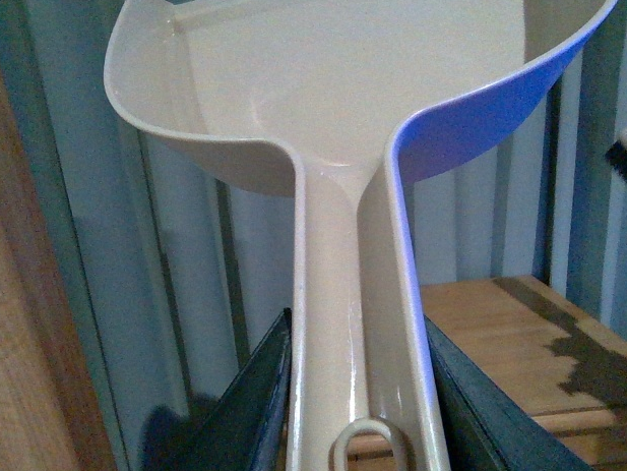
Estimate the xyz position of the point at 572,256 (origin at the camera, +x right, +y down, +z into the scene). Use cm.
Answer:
(58.6, 4.8, 90.6)

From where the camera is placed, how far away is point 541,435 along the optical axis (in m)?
0.06

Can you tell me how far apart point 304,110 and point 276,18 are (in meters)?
0.07

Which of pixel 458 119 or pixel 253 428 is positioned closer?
pixel 253 428

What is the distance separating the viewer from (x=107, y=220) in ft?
2.46

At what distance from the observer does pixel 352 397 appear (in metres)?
0.09

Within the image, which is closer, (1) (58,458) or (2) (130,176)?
(1) (58,458)

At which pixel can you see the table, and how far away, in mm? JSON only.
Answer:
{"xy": [499, 324], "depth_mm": 686}

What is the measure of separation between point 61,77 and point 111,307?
16.50 inches

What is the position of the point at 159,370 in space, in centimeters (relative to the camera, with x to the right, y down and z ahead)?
(-31.7, 27.7, 82.9)

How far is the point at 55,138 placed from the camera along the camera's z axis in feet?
2.32

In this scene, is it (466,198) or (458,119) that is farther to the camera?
(466,198)

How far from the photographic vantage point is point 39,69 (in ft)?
2.21

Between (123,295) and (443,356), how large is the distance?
0.81 meters

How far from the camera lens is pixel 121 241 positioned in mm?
764

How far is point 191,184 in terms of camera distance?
0.73 metres

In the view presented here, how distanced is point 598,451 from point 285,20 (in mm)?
583

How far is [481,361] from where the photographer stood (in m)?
0.59

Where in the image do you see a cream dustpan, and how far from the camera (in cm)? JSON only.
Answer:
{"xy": [325, 79], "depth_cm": 21.1}
